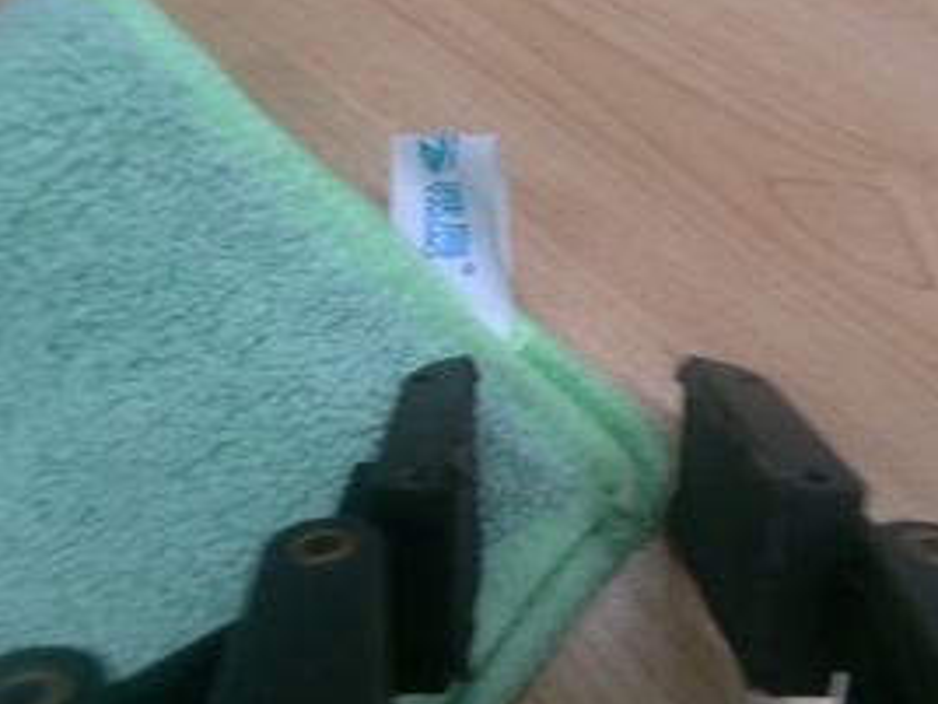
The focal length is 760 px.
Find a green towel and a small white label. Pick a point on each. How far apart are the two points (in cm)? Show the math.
Green towel: pixel (89, 415), depth ≈ 9.0 cm
Small white label: pixel (456, 222), depth ≈ 9.8 cm
Gap across the image ≈ 5.0 cm
Depth gap = 9.8 − 9.0 = 0.8 cm
Straight-line distance = √(gap across the image² + depth gap²) = √(5.0² + 0.8²) = 5.1 cm
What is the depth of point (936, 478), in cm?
11.2
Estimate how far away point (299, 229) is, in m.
0.092
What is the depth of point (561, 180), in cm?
13.2
